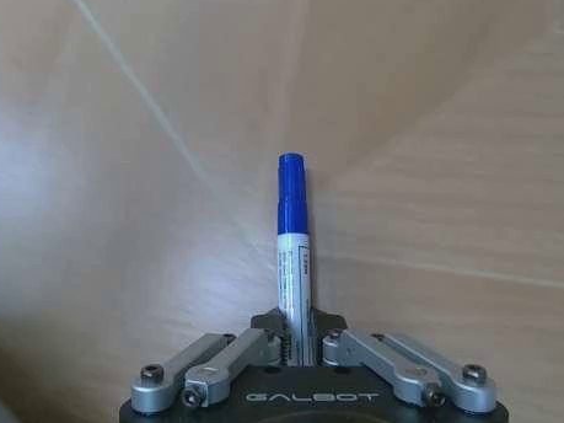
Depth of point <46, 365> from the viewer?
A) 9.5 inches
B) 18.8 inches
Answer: A
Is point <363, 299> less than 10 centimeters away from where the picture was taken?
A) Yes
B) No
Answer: B
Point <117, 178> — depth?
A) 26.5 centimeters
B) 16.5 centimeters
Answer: A
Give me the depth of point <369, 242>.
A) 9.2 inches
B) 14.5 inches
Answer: A
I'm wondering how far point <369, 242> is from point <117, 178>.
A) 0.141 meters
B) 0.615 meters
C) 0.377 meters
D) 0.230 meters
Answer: A
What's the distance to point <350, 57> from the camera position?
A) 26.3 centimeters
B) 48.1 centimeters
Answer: A
